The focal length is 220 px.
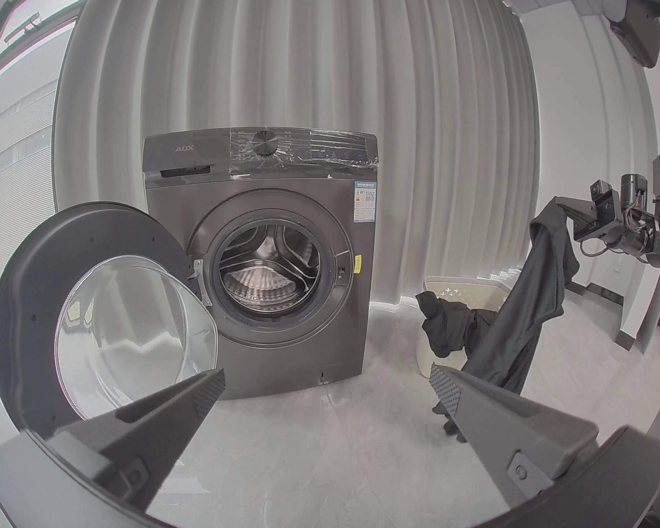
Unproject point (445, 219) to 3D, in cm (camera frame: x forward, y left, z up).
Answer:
(126.4, -73.0, 27.7)

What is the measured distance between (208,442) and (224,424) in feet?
0.265

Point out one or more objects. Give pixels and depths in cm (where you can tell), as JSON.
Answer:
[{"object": "garment", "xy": [529, 299]}, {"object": "basket", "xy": [460, 287], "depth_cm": 85.4}]

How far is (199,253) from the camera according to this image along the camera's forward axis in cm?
47.9

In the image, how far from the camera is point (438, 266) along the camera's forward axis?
1365 mm

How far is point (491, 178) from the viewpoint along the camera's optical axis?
1288 millimetres

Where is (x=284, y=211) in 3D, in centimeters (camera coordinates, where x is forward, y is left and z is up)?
(51.4, 11.0, 12.7)

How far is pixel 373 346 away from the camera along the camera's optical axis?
0.977 meters

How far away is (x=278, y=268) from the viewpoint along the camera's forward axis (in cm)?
85.4

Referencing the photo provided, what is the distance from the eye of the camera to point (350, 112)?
91.4cm

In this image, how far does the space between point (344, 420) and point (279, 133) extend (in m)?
0.839

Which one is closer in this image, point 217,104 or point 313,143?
point 313,143

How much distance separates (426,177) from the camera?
1.118 m

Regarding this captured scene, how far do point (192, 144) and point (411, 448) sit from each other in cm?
98.5

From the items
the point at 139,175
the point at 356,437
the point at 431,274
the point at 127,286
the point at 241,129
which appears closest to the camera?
the point at 241,129

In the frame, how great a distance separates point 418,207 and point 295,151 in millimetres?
930

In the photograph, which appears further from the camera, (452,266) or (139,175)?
(452,266)

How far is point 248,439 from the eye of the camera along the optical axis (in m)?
0.523
